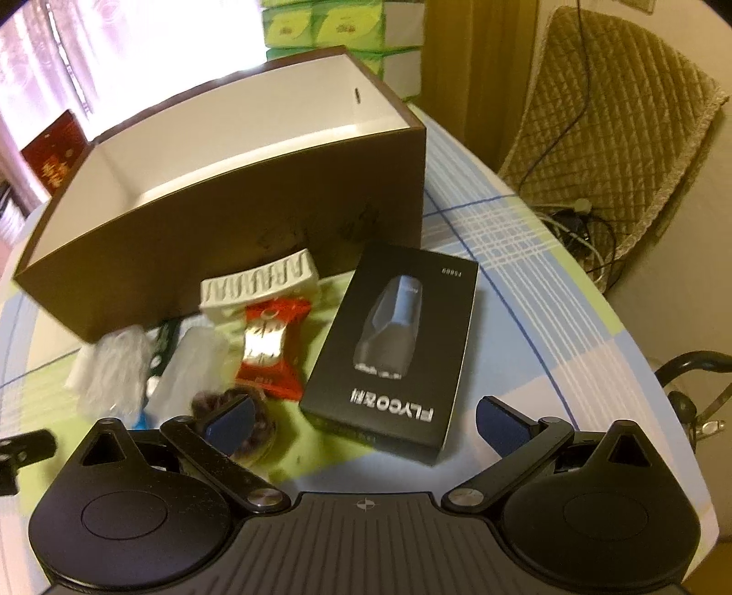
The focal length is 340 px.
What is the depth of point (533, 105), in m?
0.618
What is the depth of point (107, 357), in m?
0.227
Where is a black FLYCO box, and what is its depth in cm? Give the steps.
Pixel: (396, 348)
Edge pixels: (331, 327), (461, 366)
Apparent size = sqrt((461 - 331)^2 + (366 - 327)^2) = 136 px
Real size ≈ 7.8 cm
Distance = focal length * real size / apparent size = 340 * 7.8 / 136 = 19.5 cm
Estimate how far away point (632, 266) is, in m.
0.618
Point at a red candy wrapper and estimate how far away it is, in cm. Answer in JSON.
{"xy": [270, 353], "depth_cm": 21.5}
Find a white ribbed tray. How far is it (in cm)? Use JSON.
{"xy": [261, 277], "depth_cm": 23.3}
